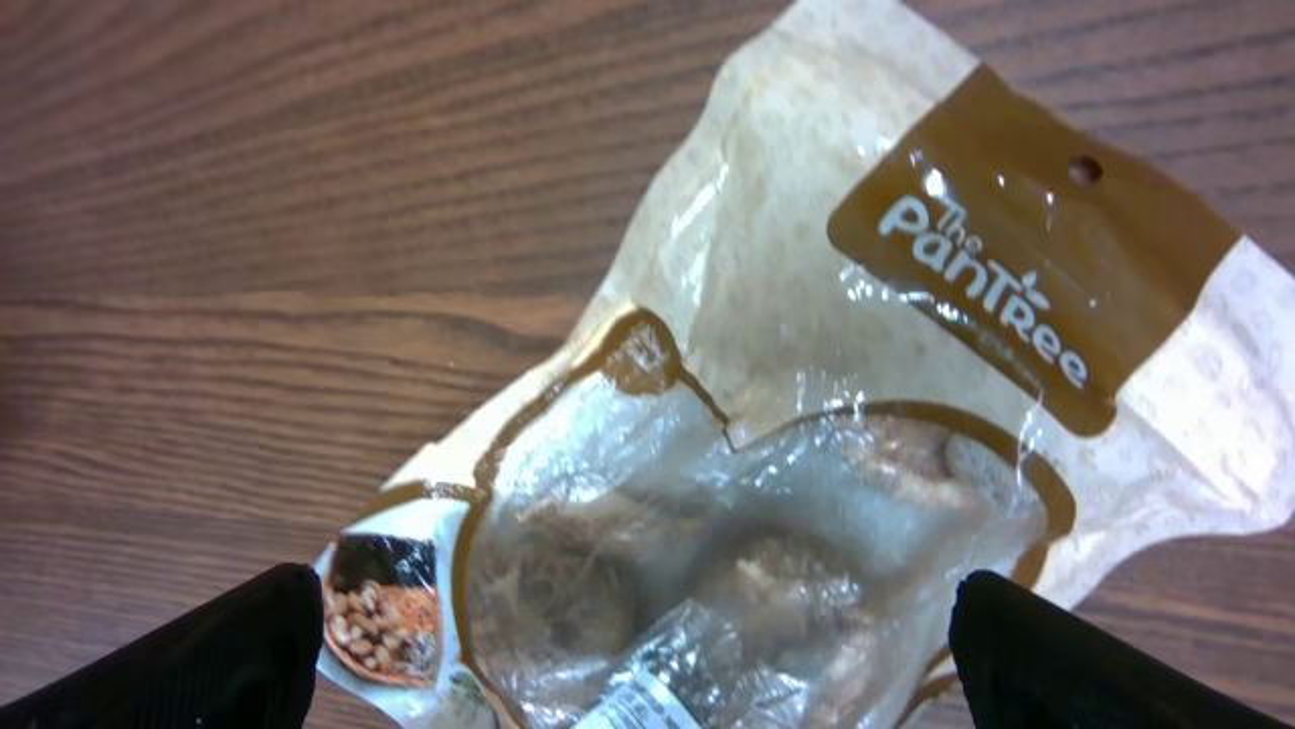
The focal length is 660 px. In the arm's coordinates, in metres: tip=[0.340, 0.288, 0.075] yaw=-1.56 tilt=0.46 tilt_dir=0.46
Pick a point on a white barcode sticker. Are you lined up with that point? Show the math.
White barcode sticker: pixel (636, 699)
Going straight down, the gripper lands at: (695, 508)
Offset right in the picture ≈ -0.012 m
Offset up in the picture ≈ -0.044 m
Picture right, in the arm's axes = (cos(yaw), sin(yaw)) = (cos(-1.56), sin(-1.56)) = (0.011, -1.000)
Picture up, in the arm's axes = (-sin(yaw), cos(yaw)) = (1.000, 0.011)
Move = offset right · picture right + offset up · picture up = -0.012 · (0.011, -1.000) + (-0.044) · (1.000, 0.011) = (-0.044, 0.012) m
Target = tip + move = (0.340, 0.288) + (-0.044, 0.012) = (0.296, 0.300) m
Length of the move = √((-0.044)² + 0.012²) = 0.046 m
Lined up (within 0.02 m)? 0.046 ≥ 0.02, so no
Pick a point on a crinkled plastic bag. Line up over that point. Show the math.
Crinkled plastic bag: pixel (919, 367)
Going straight down, the gripper lands at: (695, 508)
Offset right in the picture ≈ 0.048 m
Offset up in the picture ≈ 0.033 m
Picture right, in the arm's axes = (cos(yaw), sin(yaw)) = (cos(-1.56), sin(-1.56)) = (0.011, -1.000)
Picture up, in the arm's axes = (-sin(yaw), cos(yaw)) = (1.000, 0.011)
Move = offset right · picture right + offset up · picture up = 0.048 · (0.011, -1.000) + 0.033 · (1.000, 0.011) = (0.034, -0.048) m
Target = tip + move = (0.340, 0.288) + (0.034, -0.048) = (0.374, 0.240) m
Length of the move = √(0.034² + (-0.048)²) = 0.059 m
Lined up before the move (within 0.02 m)? 0.059 ≥ 0.02, so no
